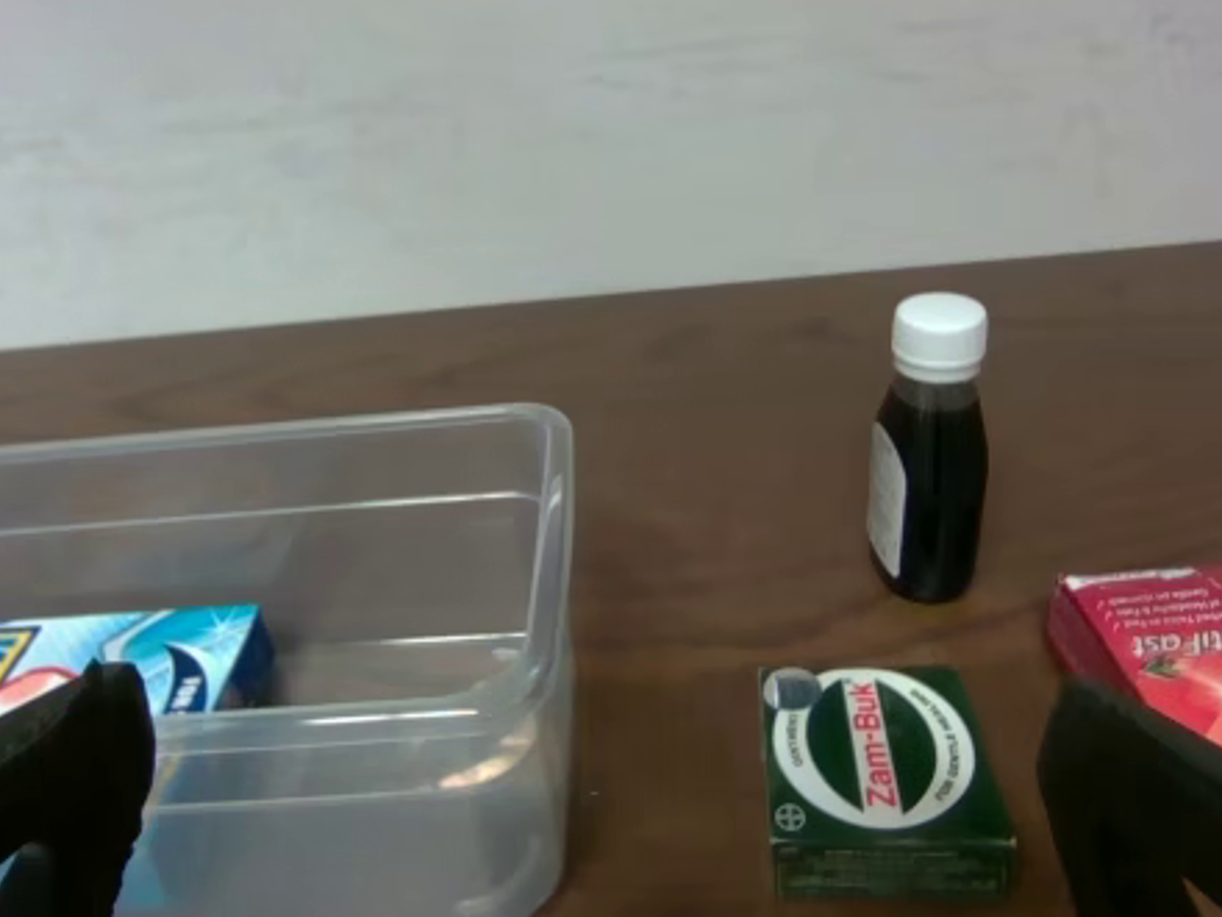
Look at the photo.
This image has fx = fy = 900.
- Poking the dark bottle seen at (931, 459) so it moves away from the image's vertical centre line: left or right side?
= left
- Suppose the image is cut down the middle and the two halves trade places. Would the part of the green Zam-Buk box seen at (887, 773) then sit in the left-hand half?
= yes
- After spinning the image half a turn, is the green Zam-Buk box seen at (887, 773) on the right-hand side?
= no
